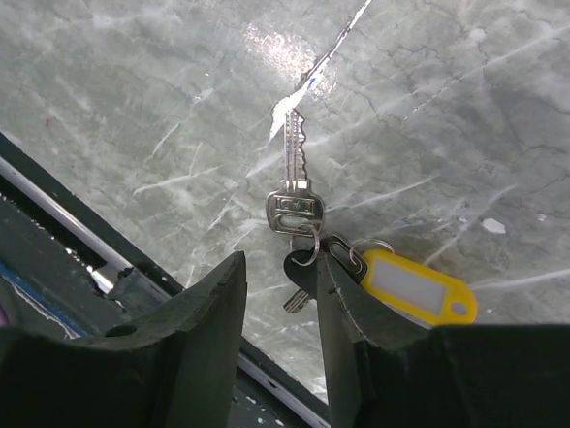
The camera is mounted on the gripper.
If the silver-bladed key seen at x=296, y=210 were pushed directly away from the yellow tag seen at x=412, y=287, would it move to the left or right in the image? left
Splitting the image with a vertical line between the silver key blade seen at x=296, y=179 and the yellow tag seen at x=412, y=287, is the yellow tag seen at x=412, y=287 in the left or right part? right
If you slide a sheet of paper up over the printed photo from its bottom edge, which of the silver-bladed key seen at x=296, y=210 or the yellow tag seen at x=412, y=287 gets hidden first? the yellow tag
